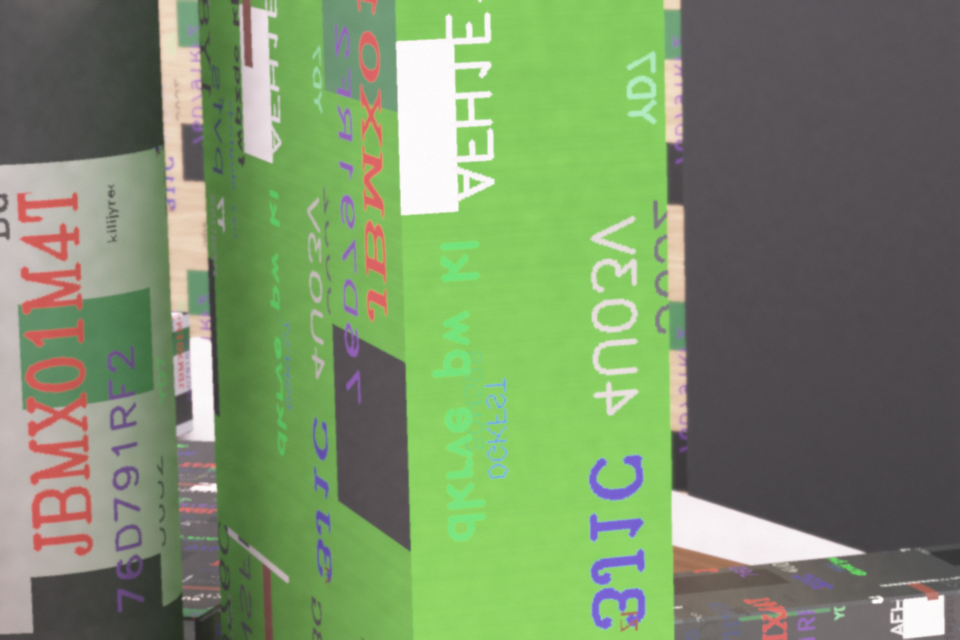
Query: Tell which is farther away: the spot at 229,551 or the spot at 893,131.
Result: The spot at 893,131 is deeper.
Query: Range to the spot at 671,242?
Result: I'd say 3478 mm.
Query: At what distance from the camera does the spot at 367,270 appear?
Result: Somewhere near 722 mm.
Query: What depth would a depth sensor at the camera report for the spot at 240,350?
Result: Somewhere near 832 mm.
Query: The spot at 293,296 — depth?
Result: 781 mm from the camera.
Query: Check whether the distance from the camera to the spot at 851,618 exceeds 450 mm. Write 1 for yes and 0 for no.
Result: 1
